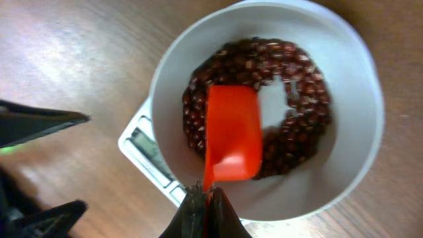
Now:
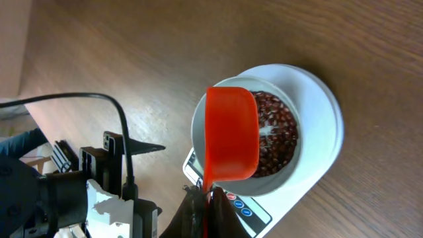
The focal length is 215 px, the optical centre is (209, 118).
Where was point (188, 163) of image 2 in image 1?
[129, 138]
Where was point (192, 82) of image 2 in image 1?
[135, 8]
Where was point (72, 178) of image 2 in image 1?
moved
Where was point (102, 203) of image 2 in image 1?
out of view
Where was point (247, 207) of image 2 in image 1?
hidden
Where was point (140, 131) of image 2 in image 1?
[45, 80]
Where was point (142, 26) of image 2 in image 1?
out of view
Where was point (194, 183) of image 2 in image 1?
[137, 164]
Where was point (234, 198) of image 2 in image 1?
hidden
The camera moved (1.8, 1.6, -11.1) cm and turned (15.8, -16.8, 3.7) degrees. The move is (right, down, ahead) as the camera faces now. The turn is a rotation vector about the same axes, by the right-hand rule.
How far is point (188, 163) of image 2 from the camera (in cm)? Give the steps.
In image 1: (129, 138)
Lens distortion: small
Corrected for the turn = (129, 138) rotated by (-15.8, 16.8, -3.7) degrees = (196, 201)
Disparity in y = 201 − 163 = 38 px
Pixels from centre = 201 − 118 = 83 px
Depth = (focal length × move down − pixels from centre × move ahead) ÷ disparity = (215 × 1.6 − 83 × (-11.1)) ÷ 38 = (344 − (-921.3)) ÷ 38 = 1265.3 ÷ 38 = 33.3 cm
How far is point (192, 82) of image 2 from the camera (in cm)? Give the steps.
In image 1: (135, 8)
Lens distortion: small
Corrected for the turn = (135, 8) rotated by (-15.8, 16.8, -3.7) degrees = (200, 81)
Disparity in x = 200 − 192 = 8 px, too small to triangulate
Depth ≈ 34.8 cm
